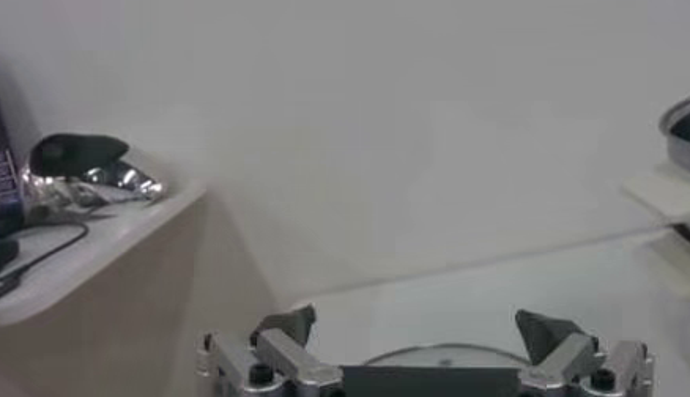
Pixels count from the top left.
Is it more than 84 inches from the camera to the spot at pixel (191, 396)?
no

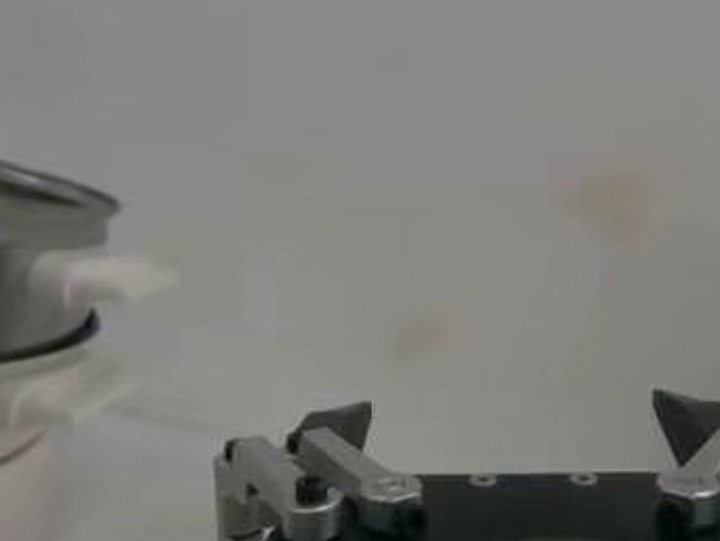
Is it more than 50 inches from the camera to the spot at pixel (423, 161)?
no

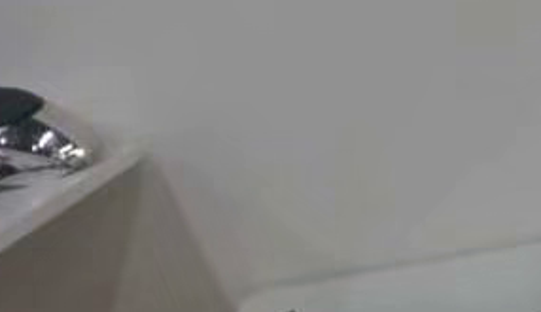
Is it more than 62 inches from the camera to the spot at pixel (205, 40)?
no

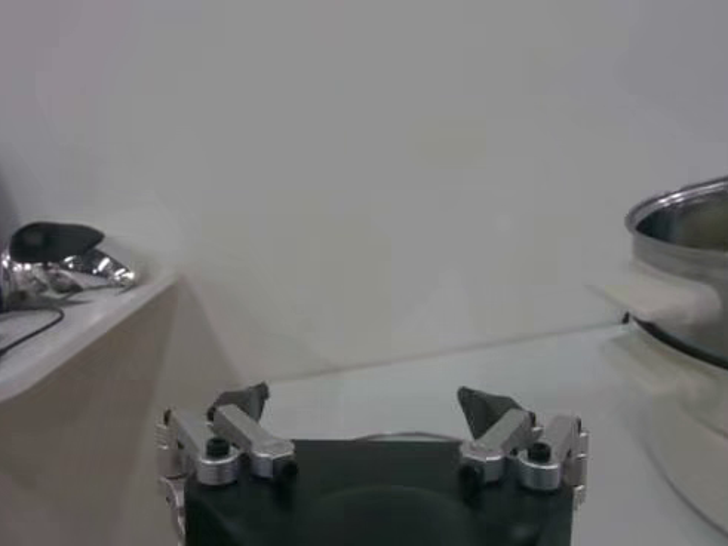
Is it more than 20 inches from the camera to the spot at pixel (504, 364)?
yes

